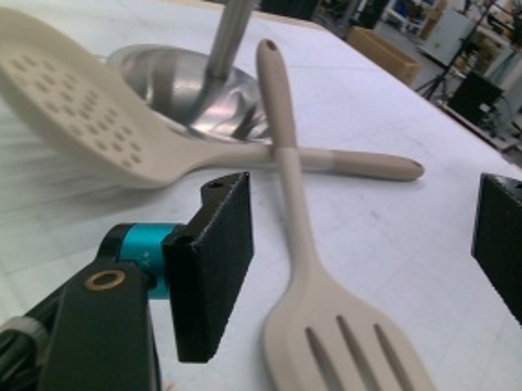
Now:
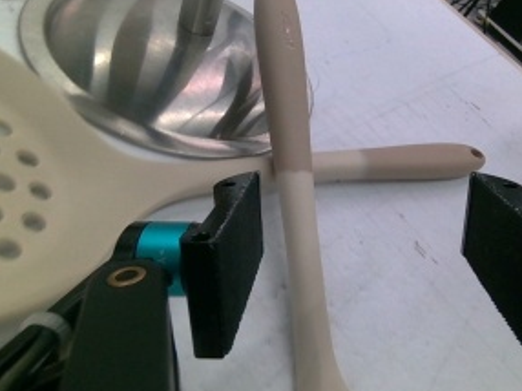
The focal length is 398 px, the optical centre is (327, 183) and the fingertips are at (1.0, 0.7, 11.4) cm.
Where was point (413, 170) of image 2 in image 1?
[368, 168]
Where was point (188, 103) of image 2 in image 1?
[214, 115]
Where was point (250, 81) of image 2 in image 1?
[254, 113]
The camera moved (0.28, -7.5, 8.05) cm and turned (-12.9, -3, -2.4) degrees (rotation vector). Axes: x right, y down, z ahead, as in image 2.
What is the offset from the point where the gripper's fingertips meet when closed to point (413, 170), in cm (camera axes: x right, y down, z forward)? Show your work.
Same point in image 1: (368, 168)
Lens distortion: small
Without the rotation = (368, 168) rotated by (12.9, 3, 2.4) degrees = (394, 78)
Shift in y = 78 − 170 = -92 px
Pixels from centre = 78 − 183 = -105 px
Depth = (focal length × move down − pixels from centre × move ahead) ÷ shift = (398 × (-7.5) − (-105) × 8.05) ÷ (-92) = (-2985 − (-845.25)) ÷ (-92) = -2139.75 ÷ (-92) = 23.3 cm
Right of the camera = (x − centre x) × depth ÷ focal length = (413 − 327) × 23.3 ÷ 398 = 5.0 cm
Down from the camera = (y − centre y) × depth ÷ focal length = (170 − 183) × 23.3 ÷ 398 = -0.8 cm
Offset = (right, down, depth) − fingertips = (5.0, -0.8, 23.3) − (1.0, 0.7, 11.4) = (4.0, -1.5, 11.9) cm
Would closing now pinch that exact spot? no
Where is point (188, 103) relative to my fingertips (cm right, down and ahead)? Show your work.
Same point in image 1: (214, 115)
Lens distortion: small
Without the rotation = (214, 115) rotated by (12.9, 3, 2.4) degrees = (234, 14)
Shift in y = 14 − 103 = -89 px
Pixels from centre = 14 − 183 = -169 px
Depth = (focal length × move down − pixels from centre × move ahead) ÷ shift = (398 × (-7.5) − (-169) × 8.05) ÷ (-89) = (-2985 − (-1360.45)) ÷ (-89) = -1624.55 ÷ (-89) = 18.3 cm
Right of the camera = (x − centre x) × depth ÷ focal length = (188 − 327) × 18.3 ÷ 398 = -6.4 cm
Down from the camera = (y − centre y) × depth ÷ focal length = (103 − 183) × 18.3 ÷ 398 = -3.7 cm
Offset = (right, down, depth) − fingertips = (-6.4, -3.7, 18.3) − (1.0, 0.7, 11.4) = (-7.4, -4.4, 6.9) cm
Would closing now pinch that exact spot? no
